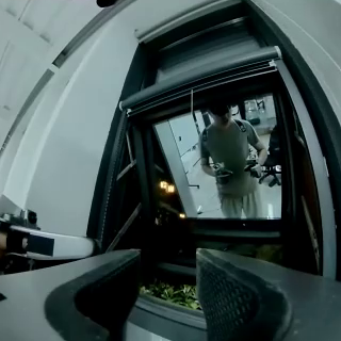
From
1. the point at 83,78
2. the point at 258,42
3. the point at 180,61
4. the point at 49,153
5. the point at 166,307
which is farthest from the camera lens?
the point at 180,61

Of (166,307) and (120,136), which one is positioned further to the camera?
(120,136)

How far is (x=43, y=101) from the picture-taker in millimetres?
1260

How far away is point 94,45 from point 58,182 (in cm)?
75.9

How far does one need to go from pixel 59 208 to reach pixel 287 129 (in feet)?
2.766

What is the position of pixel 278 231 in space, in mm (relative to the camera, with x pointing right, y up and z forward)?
(640, -359, 818)

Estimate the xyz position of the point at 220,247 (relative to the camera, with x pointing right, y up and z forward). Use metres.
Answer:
(0.315, -0.489, 0.942)

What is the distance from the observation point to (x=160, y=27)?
0.924m

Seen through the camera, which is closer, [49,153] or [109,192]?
[49,153]

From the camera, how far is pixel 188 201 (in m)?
1.183

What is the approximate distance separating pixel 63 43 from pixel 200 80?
1.549 meters

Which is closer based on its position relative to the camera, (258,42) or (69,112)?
(69,112)

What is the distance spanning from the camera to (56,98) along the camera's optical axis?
135.7 centimetres

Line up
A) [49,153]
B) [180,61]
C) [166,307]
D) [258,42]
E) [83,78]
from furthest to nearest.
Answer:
1. [180,61]
2. [258,42]
3. [83,78]
4. [49,153]
5. [166,307]

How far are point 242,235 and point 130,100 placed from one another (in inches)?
38.94

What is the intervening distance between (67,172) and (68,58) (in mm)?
1552

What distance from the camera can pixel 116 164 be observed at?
2.319 feet

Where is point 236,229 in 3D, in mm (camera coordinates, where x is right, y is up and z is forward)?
(419, -370, 939)

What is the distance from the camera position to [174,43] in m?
1.037

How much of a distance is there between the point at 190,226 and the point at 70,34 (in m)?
1.943

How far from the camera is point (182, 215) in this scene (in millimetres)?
1145

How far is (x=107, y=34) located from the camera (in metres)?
0.766

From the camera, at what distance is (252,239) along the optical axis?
2.830ft
